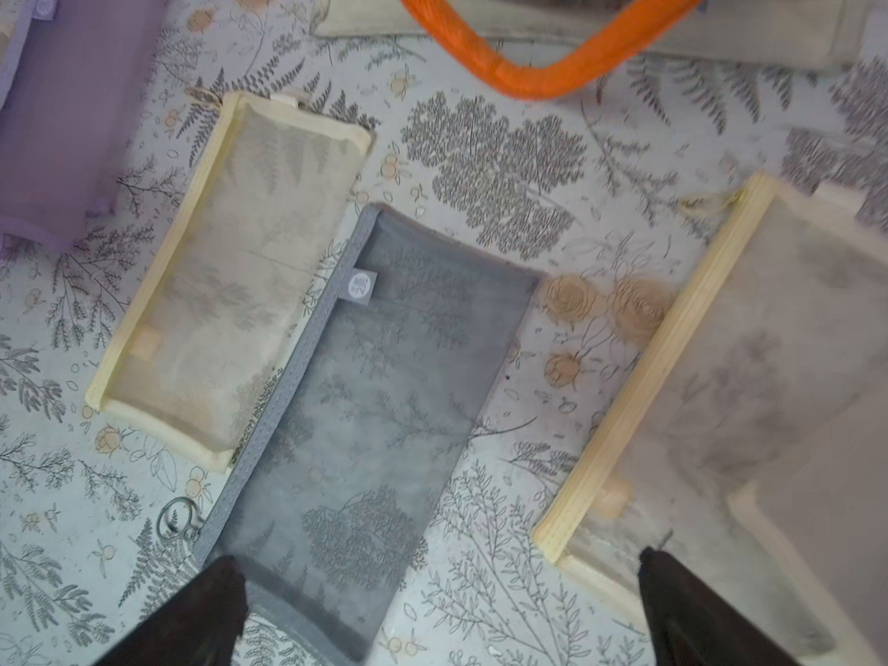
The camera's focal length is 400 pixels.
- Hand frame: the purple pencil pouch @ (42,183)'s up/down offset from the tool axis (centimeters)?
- 5.9 centimetres up
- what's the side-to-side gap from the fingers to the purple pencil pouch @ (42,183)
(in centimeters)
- 29.6 centimetres to the left
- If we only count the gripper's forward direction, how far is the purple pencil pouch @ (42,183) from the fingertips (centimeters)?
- 25.2 centimetres
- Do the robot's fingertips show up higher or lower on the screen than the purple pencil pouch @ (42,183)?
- lower
